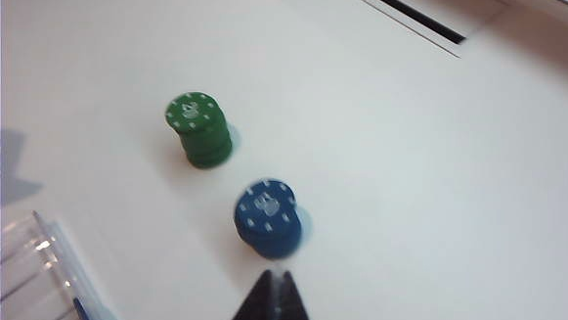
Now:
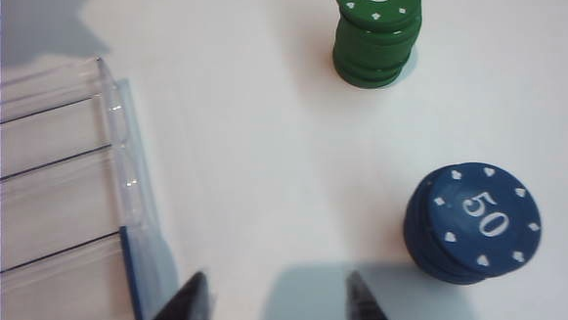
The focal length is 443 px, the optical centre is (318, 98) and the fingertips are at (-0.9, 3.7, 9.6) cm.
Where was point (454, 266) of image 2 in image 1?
[259, 238]
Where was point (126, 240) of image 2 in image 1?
[80, 306]
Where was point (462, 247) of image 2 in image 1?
[259, 225]
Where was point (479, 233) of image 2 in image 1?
[265, 215]
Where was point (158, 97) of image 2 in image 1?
[79, 223]
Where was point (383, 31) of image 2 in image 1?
[201, 131]
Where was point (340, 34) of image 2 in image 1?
[184, 142]
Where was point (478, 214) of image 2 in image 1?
[263, 206]
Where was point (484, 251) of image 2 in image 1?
[269, 223]
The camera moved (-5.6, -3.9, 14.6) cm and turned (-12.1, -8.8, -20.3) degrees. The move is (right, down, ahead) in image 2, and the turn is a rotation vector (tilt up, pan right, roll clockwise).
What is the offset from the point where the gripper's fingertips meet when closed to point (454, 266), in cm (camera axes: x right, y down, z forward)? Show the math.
Match in image 1: (259, 238)
Lens distortion: small
Without the rotation = (259, 238) rotated by (12.1, 8.8, 20.3) degrees = (301, 125)
Disparity in x = 301 - 454 = -153 px
Pixels from centre = 301 - 318 = -17 px
Depth = (focal length × move right - pixels from centre × move ahead) / disparity = (443 × (-5.6) - (-17) × 14.6) / (-153) = (-2480.8 - (-248.2)) / (-153) = -2232.6 / (-153) = 14.6 cm
Right of the camera = (x - centre x) × depth / focal length = (454 - 318) × 14.6 / 443 = 4.5 cm
Down from the camera = (y - centre y) × depth / focal length = (266 - 98) × 14.6 / 443 = 5.5 cm
Offset = (right, down, depth) - fingertips = (4.5, 5.5, 14.6) - (-0.9, 3.7, 9.6) = (5.4, 1.8, 5.0) cm
Between the fingers? no
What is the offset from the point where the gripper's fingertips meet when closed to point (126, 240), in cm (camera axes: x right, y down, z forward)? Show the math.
Match in image 1: (80, 306)
Lens distortion: small
Without the rotation = (80, 306) rotated by (12.1, 8.8, 20.3) degrees = (136, 121)
Disparity in y = 121 - 240 = -119 px
Pixels from centre = 121 - 98 = 23 px
Depth = (focal length × move down - pixels from centre × move ahead) / disparity = (443 × (-3.9) - 23 × 14.6) / (-119) = (-1727.7 - 335.8) / (-119) = -2063.5 / (-119) = 17.3 cm
Right of the camera = (x - centre x) × depth / focal length = (126 - 318) × 17.3 / 443 = -7.5 cm
Down from the camera = (y - centre y) × depth / focal length = (240 - 98) × 17.3 / 443 = 5.5 cm
Offset = (right, down, depth) - fingertips = (-7.5, 5.5, 17.3) - (-0.9, 3.7, 9.6) = (-6.6, 1.8, 7.7) cm
Between the fingers? no
